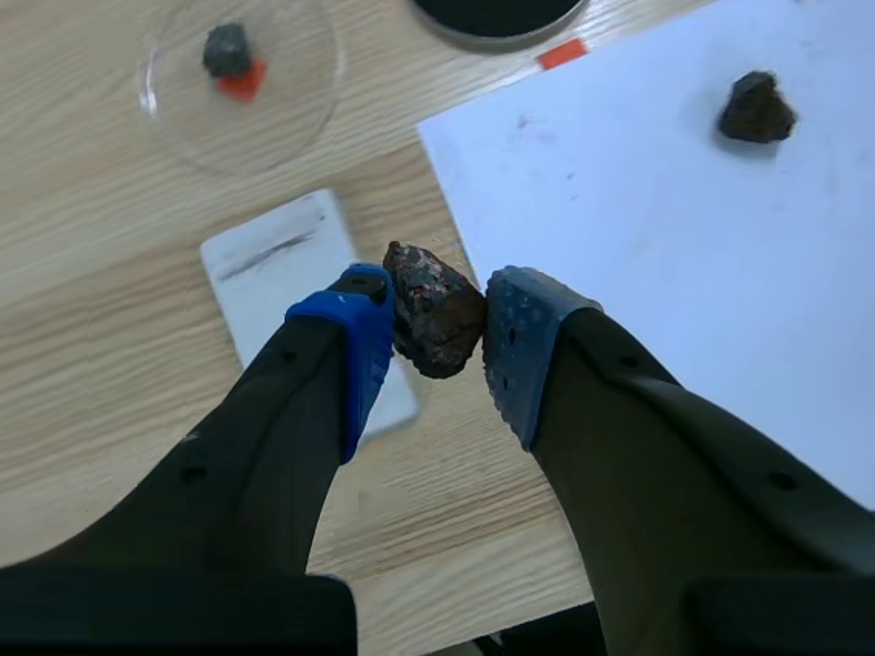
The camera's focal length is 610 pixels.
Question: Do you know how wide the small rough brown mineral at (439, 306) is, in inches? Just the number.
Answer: 0.8

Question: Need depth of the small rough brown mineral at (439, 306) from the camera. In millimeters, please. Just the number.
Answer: 131

